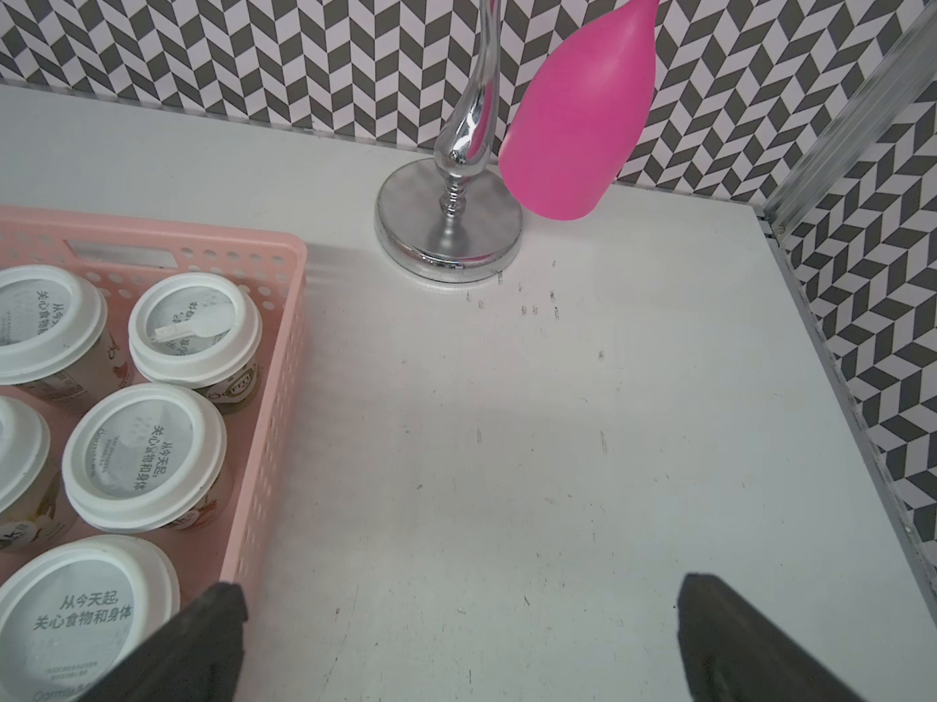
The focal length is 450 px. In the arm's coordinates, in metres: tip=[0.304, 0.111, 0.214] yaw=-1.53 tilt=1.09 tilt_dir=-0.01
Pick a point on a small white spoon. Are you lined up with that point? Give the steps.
Small white spoon: at (194, 330)
Going straight down, the gripper lands at: (400, 652)
Gap right in the image ≈ -0.137 m
Gap up in the image ≈ 0.146 m
Image right, in the arm's axes = (cos(yaw), sin(yaw)) = (cos(-1.53), sin(-1.53)) = (0.041, -0.999)
Image up, in the arm's axes = (-sin(yaw), cos(yaw)) = (0.999, 0.041)
Move = gap right * image right + gap up * image up = -0.137 * (0.041, -0.999) + 0.146 * (0.999, 0.041) = (0.140, 0.143) m
Goal = tip + move = (0.304, 0.111) + (0.140, 0.143) = (0.444, 0.254) m
Distance to move = sqrt(0.140^2 + 0.143^2) = 0.200 m
Lined up (within 0.02 m)? 0.200 >= 0.02, so no
